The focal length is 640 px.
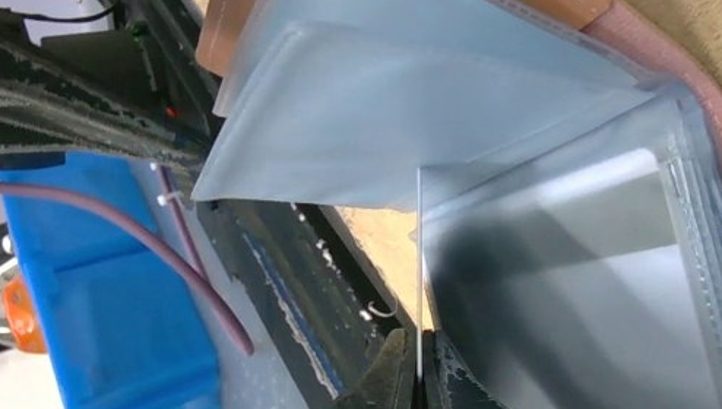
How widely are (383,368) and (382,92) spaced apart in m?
0.050

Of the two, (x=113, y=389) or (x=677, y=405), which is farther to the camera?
(x=113, y=389)

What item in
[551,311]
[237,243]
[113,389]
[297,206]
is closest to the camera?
[551,311]

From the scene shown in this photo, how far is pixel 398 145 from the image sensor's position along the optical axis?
0.451 ft

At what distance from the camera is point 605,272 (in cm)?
11.8

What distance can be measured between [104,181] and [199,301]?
175mm

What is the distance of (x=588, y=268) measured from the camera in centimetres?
12.2

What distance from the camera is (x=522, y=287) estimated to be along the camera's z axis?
140mm

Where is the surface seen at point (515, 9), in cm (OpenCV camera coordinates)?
(2.4, -3.0, 9.8)

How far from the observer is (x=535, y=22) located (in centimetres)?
9.8

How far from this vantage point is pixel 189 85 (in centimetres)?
36.5

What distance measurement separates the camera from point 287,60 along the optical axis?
0.105m

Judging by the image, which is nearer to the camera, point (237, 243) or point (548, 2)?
point (548, 2)

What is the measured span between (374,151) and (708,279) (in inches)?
2.83

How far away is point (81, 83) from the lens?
0.120 meters

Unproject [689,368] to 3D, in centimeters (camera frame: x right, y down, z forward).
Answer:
(5.8, 2.9, 10.5)

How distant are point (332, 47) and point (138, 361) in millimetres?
458

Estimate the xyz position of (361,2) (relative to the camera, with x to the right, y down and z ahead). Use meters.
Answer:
(0.000, -0.031, 0.101)

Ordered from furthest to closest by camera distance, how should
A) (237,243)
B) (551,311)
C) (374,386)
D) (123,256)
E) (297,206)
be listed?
1. (123,256)
2. (237,243)
3. (297,206)
4. (551,311)
5. (374,386)

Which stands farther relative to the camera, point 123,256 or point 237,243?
point 123,256

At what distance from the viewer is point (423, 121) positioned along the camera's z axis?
0.421 ft

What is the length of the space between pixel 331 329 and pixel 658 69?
0.211m

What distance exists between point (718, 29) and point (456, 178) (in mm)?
65
